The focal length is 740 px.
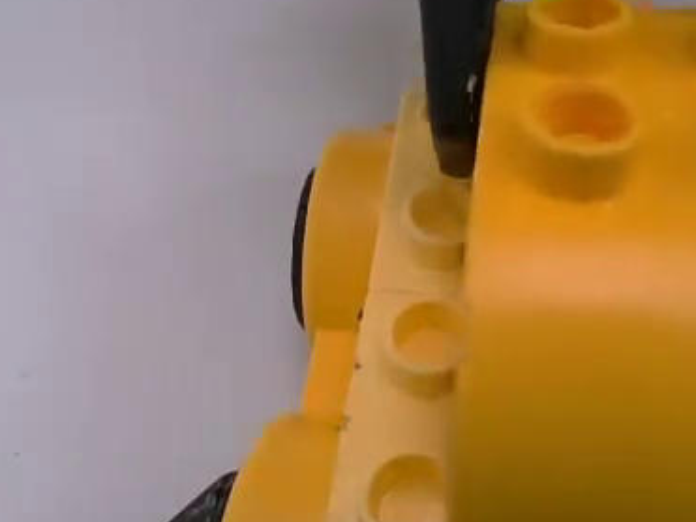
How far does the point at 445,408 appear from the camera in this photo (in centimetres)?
6.6

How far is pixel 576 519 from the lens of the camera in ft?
0.168

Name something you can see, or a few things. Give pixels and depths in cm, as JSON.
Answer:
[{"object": "curved yellow block", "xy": [695, 374], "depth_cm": 4.7}]

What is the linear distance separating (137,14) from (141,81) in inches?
0.99

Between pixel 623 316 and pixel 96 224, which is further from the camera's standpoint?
pixel 96 224

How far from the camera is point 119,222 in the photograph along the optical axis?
0.463ft

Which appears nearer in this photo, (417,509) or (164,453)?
(417,509)

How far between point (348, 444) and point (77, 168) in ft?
0.342

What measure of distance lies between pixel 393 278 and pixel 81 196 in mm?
90

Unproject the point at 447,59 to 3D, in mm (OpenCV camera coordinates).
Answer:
(9, -19, 67)

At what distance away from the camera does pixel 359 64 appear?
163mm

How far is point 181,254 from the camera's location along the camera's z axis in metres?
0.135

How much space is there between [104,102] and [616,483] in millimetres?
140

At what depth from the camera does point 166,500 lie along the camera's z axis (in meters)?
0.109

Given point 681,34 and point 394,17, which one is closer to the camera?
point 681,34

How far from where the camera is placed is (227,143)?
0.496 ft

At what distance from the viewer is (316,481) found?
0.072 m

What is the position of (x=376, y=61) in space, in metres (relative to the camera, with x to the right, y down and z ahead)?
(0.007, -0.044, 0.163)
